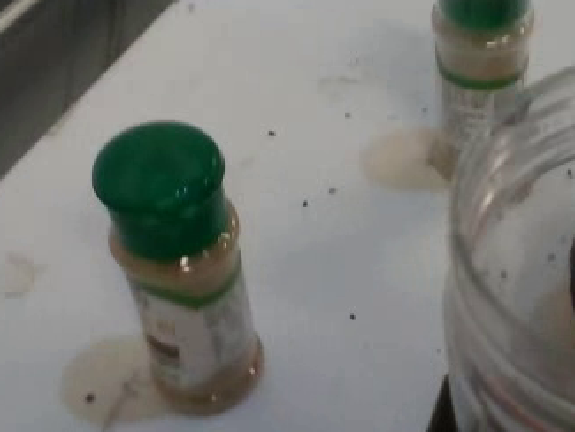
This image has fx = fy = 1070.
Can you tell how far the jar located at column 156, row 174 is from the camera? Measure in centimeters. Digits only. 29.4
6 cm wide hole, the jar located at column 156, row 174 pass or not Yes
